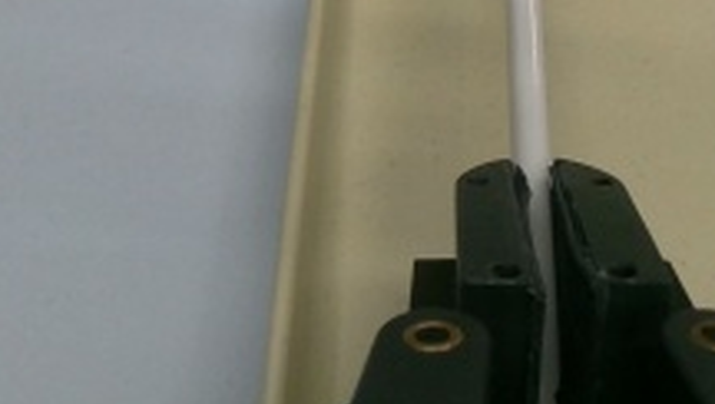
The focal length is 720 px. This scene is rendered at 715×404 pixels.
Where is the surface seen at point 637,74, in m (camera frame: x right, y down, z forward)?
(0.062, -0.028, 0.152)

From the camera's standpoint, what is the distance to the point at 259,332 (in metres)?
0.12

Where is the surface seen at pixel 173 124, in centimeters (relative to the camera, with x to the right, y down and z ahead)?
(-3.4, -1.5, 14.3)

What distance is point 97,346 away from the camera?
4.83 inches

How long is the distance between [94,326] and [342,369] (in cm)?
4.1

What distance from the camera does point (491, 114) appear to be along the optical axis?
145 mm

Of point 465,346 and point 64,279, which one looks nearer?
point 465,346

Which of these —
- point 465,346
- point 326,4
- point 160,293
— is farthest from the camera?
point 326,4

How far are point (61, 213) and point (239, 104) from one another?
38mm

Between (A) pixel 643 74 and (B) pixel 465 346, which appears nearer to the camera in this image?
(B) pixel 465 346

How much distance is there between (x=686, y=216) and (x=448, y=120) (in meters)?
0.05

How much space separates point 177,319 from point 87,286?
0.02 metres

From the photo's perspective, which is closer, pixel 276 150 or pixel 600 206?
pixel 600 206

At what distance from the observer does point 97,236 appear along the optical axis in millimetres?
132

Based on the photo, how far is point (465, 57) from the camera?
0.498ft

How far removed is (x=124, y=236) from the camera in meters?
0.13

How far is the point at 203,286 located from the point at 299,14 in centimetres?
6.4

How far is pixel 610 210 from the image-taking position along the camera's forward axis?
8.6 centimetres

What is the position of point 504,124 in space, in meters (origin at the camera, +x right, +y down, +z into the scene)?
(0.030, -0.016, 0.144)

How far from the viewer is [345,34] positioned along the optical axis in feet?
0.50

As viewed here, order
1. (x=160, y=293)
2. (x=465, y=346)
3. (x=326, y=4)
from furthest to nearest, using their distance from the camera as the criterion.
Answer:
(x=326, y=4) → (x=160, y=293) → (x=465, y=346)

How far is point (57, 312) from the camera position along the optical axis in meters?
0.12

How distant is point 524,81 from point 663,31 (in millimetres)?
58
